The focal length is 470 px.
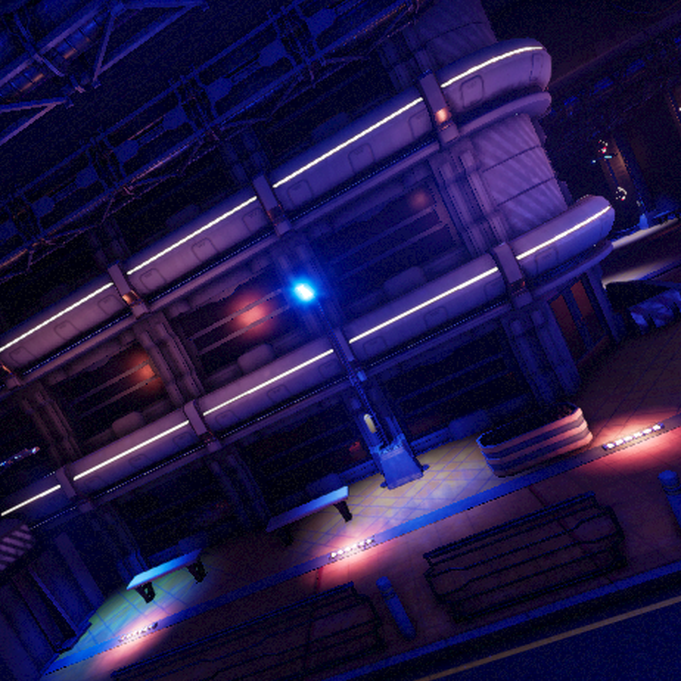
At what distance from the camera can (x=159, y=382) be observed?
15092mm

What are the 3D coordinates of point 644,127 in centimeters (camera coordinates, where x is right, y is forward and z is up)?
(2020, 3604, 1400)

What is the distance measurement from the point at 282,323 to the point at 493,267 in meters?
6.18

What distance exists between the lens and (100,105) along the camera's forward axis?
12.4 metres

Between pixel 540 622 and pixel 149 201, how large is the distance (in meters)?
14.5

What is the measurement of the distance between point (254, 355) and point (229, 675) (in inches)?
341

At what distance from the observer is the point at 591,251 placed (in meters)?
14.4

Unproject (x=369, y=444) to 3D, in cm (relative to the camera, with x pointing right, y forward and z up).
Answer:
(84, 1470, -333)

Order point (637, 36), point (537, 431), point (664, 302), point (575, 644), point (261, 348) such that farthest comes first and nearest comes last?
point (637, 36) → point (664, 302) → point (261, 348) → point (537, 431) → point (575, 644)

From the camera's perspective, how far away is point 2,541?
502 inches

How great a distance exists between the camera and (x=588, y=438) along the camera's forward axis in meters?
10.9

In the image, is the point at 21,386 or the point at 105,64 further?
the point at 21,386

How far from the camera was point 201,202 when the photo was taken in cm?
1444

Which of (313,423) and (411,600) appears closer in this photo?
(411,600)

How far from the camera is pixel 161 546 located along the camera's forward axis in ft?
51.2

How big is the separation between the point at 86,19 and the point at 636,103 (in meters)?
25.6

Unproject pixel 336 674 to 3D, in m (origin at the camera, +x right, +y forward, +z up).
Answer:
(-0.07, 7.15, -5.44)

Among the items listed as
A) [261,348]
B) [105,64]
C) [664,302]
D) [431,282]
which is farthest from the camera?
[664,302]

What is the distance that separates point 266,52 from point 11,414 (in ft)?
46.3

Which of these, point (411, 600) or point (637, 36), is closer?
point (411, 600)

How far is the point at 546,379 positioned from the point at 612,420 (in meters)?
2.68

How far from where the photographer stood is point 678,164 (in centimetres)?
3452

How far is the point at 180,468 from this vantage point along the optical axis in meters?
15.2
